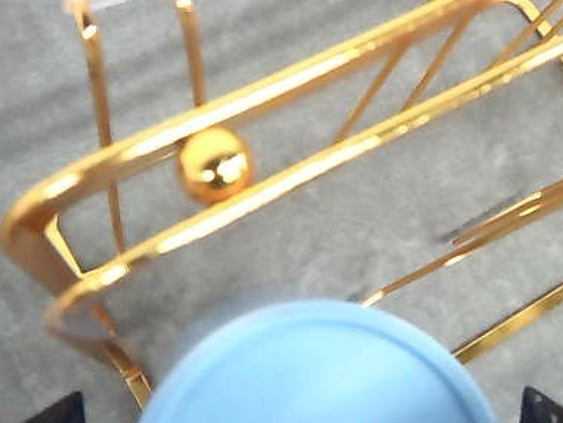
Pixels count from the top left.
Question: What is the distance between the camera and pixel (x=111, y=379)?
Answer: 23.5 cm

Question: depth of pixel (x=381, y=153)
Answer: 27.7 cm

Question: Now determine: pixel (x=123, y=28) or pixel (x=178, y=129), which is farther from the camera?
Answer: pixel (x=123, y=28)

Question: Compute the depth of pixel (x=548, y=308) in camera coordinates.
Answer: 26.6 cm

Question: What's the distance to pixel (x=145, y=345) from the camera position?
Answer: 23.9 cm

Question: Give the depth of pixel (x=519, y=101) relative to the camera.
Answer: 29.4 cm

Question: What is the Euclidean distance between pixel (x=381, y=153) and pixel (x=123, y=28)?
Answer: 11.6 cm

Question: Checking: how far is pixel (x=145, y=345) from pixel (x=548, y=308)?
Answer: 15.9 cm

